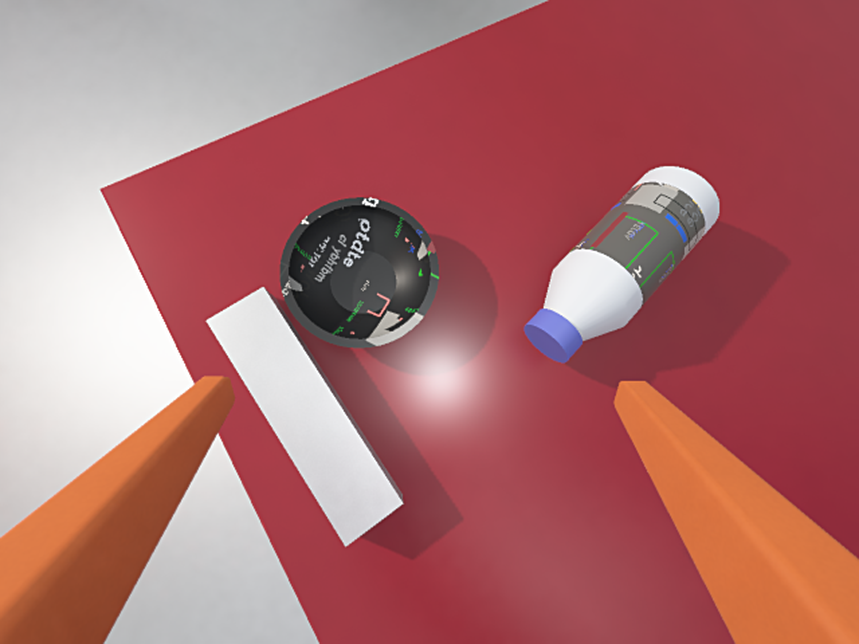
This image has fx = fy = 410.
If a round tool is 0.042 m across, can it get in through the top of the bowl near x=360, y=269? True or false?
true
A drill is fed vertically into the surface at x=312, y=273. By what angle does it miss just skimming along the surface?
48°
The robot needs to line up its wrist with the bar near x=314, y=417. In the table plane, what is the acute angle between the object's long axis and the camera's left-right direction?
55°
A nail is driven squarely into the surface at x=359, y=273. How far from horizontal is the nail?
90°
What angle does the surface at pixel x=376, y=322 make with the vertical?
49°
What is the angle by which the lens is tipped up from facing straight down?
13°
